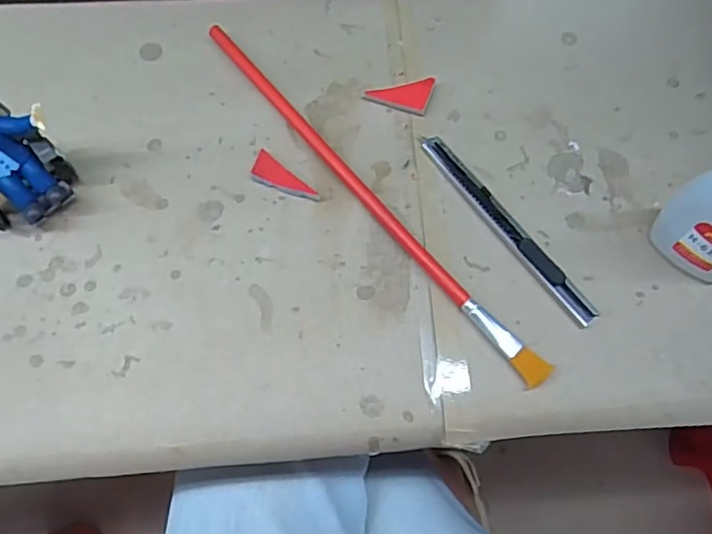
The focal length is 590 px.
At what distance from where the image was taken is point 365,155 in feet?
1.049

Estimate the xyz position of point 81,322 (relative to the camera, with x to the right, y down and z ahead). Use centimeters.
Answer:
(-13.6, 2.8, 29.3)

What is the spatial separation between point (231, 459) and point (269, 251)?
0.334ft

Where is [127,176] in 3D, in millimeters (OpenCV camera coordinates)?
(-123, -49, 318)

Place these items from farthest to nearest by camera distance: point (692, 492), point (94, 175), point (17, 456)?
1. point (692, 492)
2. point (94, 175)
3. point (17, 456)

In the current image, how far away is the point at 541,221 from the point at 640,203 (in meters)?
0.052

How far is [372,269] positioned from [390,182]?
49 millimetres

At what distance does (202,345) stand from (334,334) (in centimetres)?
6.4

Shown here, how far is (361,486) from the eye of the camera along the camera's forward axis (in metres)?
0.391

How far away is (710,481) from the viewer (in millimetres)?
846

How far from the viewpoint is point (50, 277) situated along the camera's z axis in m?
0.301

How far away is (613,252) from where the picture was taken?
298 mm

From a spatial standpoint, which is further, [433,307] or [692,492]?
[692,492]

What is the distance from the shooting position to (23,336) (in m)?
0.291

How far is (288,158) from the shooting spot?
12.62 inches

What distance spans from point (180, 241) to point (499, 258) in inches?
6.43

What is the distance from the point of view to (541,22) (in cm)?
34.8

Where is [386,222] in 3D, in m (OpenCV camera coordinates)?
(0.015, -0.022, 0.297)

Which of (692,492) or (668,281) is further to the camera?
(692,492)

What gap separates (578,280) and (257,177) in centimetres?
17.4

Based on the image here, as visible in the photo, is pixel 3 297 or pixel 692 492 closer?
pixel 3 297

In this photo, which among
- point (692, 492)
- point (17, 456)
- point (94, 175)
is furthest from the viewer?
point (692, 492)

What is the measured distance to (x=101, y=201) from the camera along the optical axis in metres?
0.314
